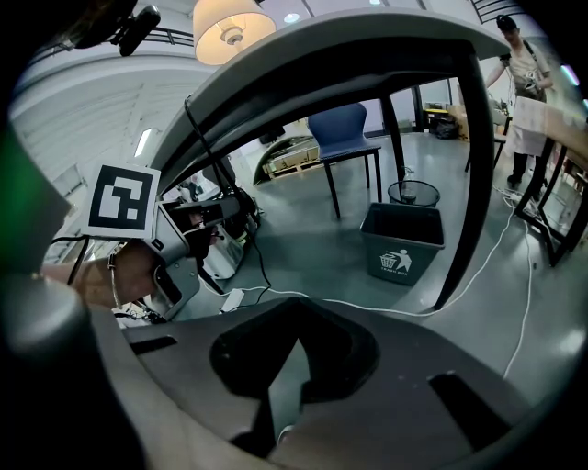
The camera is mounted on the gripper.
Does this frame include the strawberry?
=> No.
At what distance from the camera does the surface at (x=351, y=287) appear, in m?
=> 0.586 m.
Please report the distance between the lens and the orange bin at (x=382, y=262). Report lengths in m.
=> No orange bin in this image.
What's the depth of the bin at (x=401, y=240) in this frame, in m?
=> 0.344 m.
Camera distance of the surface at (x=415, y=256), in m?
=> 0.353 m.
